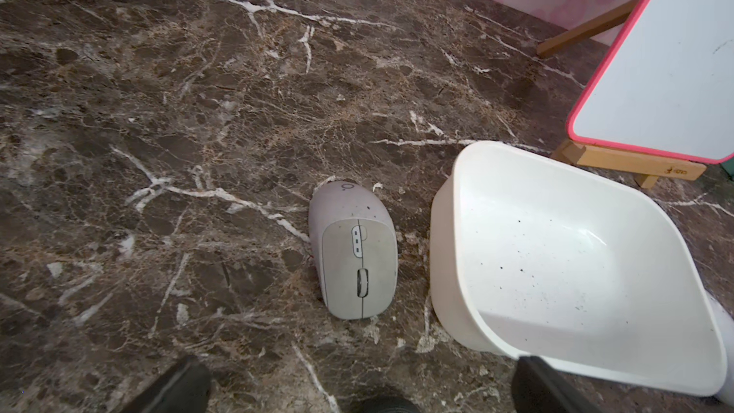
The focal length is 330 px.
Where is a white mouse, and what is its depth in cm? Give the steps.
Position in the image: (353, 241)
Edge pixels: (341, 182), (368, 316)
Size in the image = sqrt((368 - 341)**2 + (316 - 182)**2) = 137 px
True size ~ 10.0 cm
Depth = focal length * true size / size in the image = 330 * 10.0 / 137 = 24.1 cm
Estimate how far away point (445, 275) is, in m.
0.239
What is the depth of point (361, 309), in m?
0.236
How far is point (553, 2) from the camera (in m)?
0.561
